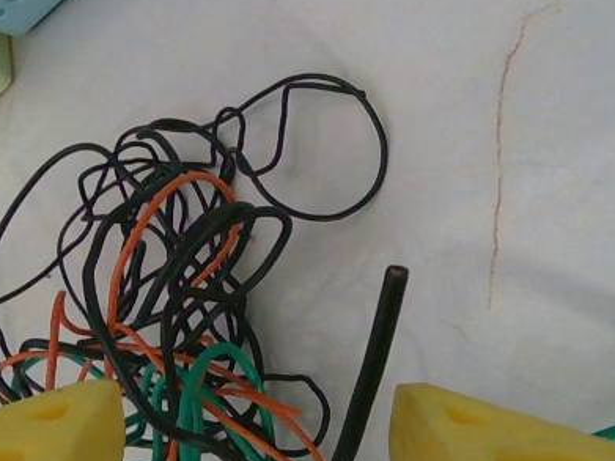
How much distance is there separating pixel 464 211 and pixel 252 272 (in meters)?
0.071

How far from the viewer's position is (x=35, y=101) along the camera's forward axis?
291mm

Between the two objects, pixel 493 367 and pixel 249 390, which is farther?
pixel 249 390

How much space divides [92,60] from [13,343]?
136 mm

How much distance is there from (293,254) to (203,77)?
0.078 meters

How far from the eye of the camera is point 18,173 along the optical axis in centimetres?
29.4

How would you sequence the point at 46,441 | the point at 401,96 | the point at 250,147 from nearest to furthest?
1. the point at 46,441
2. the point at 401,96
3. the point at 250,147

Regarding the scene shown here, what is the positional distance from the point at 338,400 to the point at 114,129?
146mm

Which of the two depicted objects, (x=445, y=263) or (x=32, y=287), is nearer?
(x=445, y=263)

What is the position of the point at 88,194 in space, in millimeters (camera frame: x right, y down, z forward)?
(-93, -15, 256)

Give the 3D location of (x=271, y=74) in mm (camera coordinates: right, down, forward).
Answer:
(-12, -52, 203)

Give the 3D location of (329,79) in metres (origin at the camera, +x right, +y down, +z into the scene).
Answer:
(0.007, -0.046, 0.187)

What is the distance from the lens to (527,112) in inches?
6.09

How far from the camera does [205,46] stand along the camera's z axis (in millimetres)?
223

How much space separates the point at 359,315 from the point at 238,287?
0.131 feet

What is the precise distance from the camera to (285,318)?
191 mm

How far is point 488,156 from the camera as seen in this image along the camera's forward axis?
15.9 cm

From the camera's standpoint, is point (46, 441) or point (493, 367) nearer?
point (46, 441)

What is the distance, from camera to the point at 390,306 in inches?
3.35

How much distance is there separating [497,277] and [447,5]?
0.244 ft

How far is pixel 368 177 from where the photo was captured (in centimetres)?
17.9

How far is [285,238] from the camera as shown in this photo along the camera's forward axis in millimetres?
186

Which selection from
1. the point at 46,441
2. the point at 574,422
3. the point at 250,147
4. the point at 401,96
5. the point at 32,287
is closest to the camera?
the point at 46,441
